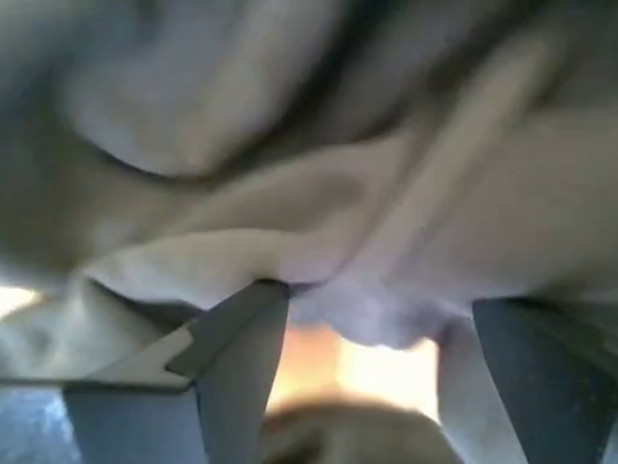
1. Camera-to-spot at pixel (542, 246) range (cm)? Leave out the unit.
8
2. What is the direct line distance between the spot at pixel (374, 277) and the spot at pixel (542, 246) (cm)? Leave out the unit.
4
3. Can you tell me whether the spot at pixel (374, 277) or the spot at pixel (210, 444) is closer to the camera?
spot at pixel (210, 444)
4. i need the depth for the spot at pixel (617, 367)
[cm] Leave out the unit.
6
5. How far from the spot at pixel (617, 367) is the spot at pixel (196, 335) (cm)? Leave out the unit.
7
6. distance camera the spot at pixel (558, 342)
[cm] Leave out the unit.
7
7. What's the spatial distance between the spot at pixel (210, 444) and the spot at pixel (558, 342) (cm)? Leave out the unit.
6
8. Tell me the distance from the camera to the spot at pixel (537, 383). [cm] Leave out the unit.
7
